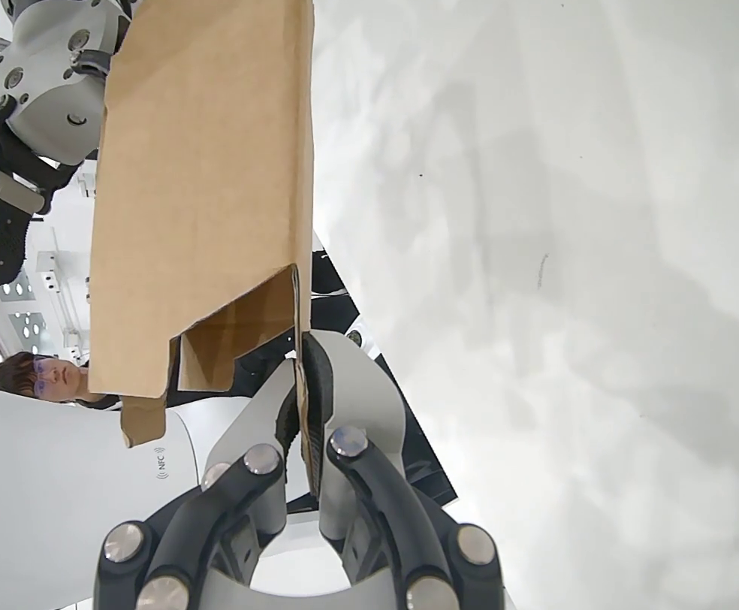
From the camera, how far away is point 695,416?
15.7 centimetres

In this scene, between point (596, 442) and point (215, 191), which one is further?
point (596, 442)

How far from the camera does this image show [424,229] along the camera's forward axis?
28.3 cm

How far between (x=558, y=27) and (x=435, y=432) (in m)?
0.258

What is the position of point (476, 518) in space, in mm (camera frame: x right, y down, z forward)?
(74, 152, 251)

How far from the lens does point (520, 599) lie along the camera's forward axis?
0.222 m

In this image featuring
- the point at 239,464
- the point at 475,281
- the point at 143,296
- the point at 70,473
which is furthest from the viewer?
the point at 70,473

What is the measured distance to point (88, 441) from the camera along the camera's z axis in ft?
1.067

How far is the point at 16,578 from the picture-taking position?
23.0 centimetres

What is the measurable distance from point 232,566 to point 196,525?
0.013 metres

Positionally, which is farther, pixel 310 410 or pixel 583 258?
pixel 583 258

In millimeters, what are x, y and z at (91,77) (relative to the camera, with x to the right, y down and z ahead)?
(-124, -103, 149)

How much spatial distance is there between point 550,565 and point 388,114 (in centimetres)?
33.2

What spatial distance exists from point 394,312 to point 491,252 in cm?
10.2

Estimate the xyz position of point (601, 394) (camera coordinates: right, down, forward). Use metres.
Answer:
(0.113, 0.046, 0.188)

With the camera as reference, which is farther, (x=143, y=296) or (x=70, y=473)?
(x=70, y=473)

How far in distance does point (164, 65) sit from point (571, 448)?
0.248 metres

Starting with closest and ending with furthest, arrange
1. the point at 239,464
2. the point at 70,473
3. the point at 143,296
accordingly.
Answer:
the point at 239,464 < the point at 143,296 < the point at 70,473

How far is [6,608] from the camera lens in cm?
22.0

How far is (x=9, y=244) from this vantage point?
15.3 cm

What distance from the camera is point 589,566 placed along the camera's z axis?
0.191 meters

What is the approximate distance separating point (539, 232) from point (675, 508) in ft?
0.467

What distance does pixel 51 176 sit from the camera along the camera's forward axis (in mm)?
171
